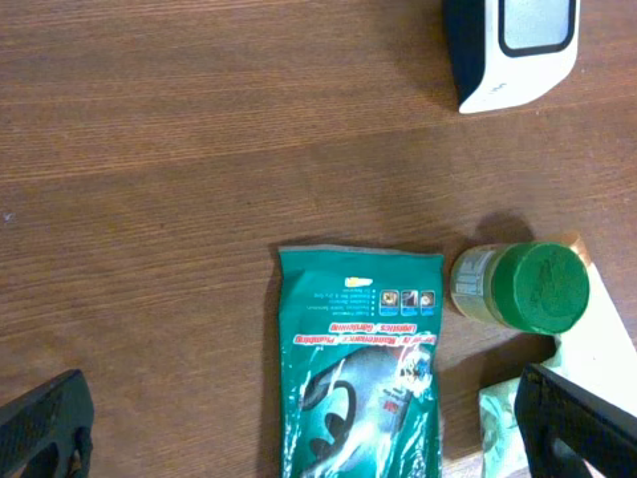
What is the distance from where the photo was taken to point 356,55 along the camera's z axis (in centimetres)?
37.5

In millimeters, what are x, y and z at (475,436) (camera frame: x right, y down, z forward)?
(138, 174, 381)

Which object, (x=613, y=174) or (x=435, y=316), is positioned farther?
(x=613, y=174)

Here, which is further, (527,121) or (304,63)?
(527,121)

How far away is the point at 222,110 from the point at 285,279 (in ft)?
0.47

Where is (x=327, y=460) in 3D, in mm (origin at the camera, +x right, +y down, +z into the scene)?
(6, 169, 328)

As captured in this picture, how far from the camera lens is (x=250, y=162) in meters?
0.34

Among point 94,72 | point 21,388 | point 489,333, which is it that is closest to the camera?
point 21,388

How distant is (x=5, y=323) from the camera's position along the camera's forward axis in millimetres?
294

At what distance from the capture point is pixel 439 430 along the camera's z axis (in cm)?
36.3

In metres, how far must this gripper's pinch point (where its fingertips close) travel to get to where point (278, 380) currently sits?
0.26

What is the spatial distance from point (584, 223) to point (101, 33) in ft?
1.51

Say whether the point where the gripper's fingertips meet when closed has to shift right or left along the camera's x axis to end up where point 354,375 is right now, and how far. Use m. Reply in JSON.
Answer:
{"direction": "right", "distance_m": 0.032}

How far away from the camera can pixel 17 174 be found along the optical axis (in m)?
0.30

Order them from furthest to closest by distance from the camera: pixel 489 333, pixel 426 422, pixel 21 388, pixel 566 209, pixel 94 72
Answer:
pixel 566 209
pixel 489 333
pixel 426 422
pixel 94 72
pixel 21 388

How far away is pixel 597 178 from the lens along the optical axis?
0.43 m

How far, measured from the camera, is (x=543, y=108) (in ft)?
1.39

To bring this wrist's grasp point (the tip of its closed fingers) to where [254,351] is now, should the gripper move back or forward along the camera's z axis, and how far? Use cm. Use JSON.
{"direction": "forward", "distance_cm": 24.2}

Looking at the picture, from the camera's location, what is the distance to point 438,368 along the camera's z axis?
376 millimetres

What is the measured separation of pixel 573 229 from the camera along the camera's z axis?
1.391ft

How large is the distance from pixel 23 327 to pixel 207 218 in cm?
15.0

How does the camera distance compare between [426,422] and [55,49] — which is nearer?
[55,49]

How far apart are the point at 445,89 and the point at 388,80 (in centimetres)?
5.7

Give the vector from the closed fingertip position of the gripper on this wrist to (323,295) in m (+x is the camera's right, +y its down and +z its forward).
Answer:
(0.007, 0.010, 0.238)

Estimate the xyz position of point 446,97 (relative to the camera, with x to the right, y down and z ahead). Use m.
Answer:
(0.117, -0.129, 0.396)

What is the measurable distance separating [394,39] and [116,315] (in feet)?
1.08

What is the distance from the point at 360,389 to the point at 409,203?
161 millimetres
